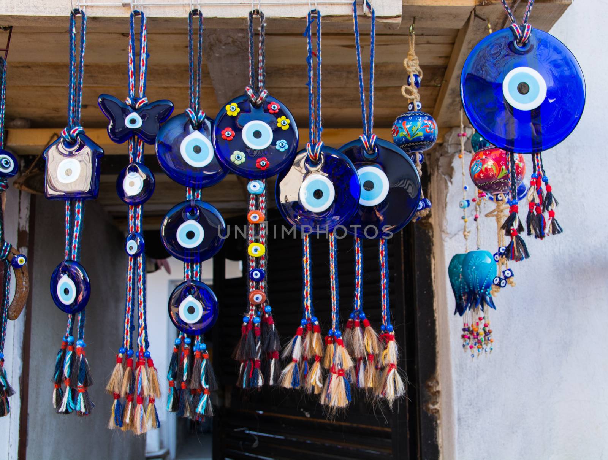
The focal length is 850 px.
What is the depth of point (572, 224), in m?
1.348
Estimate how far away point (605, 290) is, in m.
1.326
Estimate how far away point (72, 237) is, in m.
1.058
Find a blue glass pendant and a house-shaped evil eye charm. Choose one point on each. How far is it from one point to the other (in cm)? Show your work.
Blue glass pendant: at (522, 91), depth: about 97.4 cm
House-shaped evil eye charm: at (72, 169), depth: about 102.6 cm
Offset in the image plane: about 53.7 cm
Depth offset = 102.6 - 97.4 = 5.2 cm
Distance = sqrt(offset in the image plane^2 + depth offset^2) = sqrt(53.7^2 + 5.2^2) = 54.0 cm
